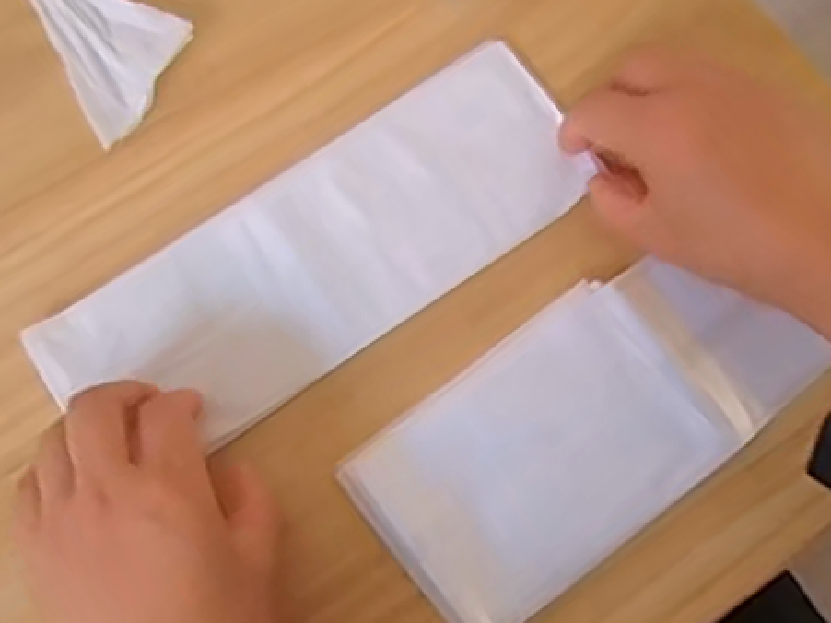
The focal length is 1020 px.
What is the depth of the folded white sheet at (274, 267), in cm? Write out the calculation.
Edges: (58, 406), (551, 99)
Physical span: about 24.9 cm
Span in the image = sqrt((551 - 58)^2 + (406 - 99)^2) = 581 px
Depth = focal length * physical span / span in the image = 1020 * 24.9 / 581 = 43.7 cm
